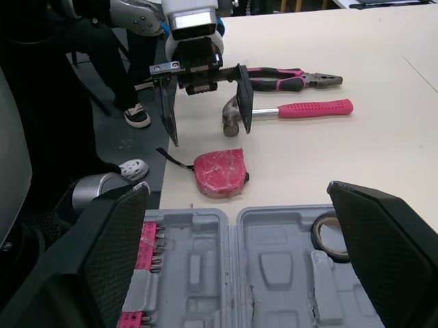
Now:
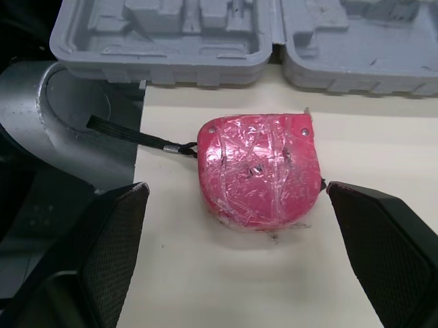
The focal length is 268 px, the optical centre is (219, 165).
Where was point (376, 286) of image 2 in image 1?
on the gripper
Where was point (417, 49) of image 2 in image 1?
out of view
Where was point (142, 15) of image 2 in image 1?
out of view
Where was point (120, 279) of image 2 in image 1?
on the gripper
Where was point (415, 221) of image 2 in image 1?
on the gripper
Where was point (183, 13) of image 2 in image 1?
out of view
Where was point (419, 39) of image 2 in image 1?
out of view
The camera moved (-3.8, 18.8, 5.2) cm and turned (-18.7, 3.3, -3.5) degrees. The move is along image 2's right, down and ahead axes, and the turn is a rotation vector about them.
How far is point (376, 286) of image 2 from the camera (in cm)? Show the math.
In image 1: it moves with the camera, so can't triangulate
Depth ≈ 7.3 cm
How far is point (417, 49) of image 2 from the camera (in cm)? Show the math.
In image 1: out of view, so can't triangulate
Depth ≈ 15.9 cm
